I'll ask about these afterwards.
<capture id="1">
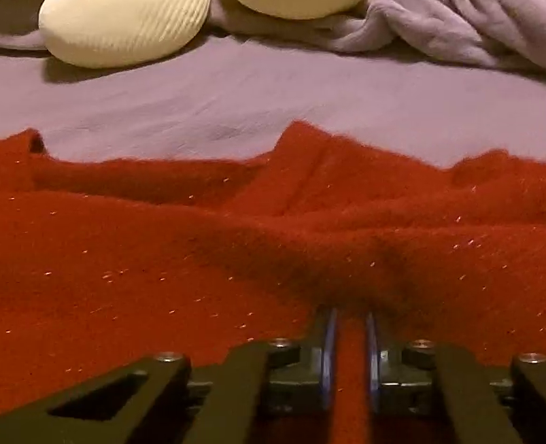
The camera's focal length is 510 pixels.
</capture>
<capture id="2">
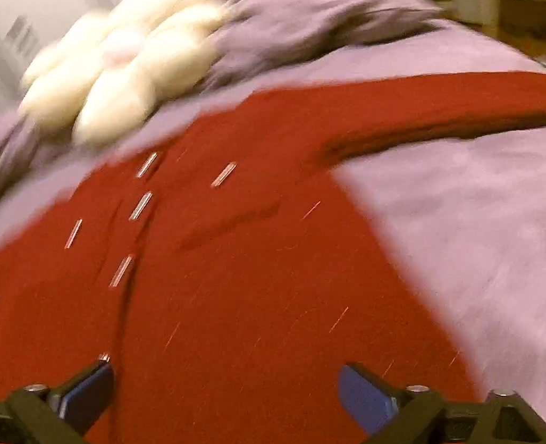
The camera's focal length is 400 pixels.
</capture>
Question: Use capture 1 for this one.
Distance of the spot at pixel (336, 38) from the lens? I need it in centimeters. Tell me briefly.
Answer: It's about 39.5 cm away.

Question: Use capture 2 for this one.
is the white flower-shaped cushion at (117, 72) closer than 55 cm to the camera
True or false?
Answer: False

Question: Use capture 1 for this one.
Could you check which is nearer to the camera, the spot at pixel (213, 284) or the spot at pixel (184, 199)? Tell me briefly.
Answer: The spot at pixel (213, 284), it seems.

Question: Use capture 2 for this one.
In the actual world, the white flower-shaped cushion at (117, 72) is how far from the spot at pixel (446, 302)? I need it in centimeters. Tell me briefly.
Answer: About 82.4 cm, straight-line.

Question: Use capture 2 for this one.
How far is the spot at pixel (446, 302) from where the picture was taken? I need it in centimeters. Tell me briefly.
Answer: Close to 24.8 cm.

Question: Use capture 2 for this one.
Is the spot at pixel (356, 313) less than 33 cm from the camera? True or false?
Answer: True

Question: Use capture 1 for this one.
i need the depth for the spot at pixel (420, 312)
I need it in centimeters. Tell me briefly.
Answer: I'd estimate 13.7 cm.

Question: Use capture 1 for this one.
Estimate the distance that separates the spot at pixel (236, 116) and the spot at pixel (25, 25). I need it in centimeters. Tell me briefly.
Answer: About 32.7 cm, straight-line.

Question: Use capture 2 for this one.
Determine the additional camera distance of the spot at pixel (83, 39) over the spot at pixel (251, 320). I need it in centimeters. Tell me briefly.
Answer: 59.1 cm, approximately.

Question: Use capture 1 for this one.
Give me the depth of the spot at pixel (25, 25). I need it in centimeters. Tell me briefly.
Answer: I'd say 47.5 cm.

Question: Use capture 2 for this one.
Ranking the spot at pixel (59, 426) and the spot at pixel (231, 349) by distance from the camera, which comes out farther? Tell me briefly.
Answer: The spot at pixel (231, 349), I'd say.

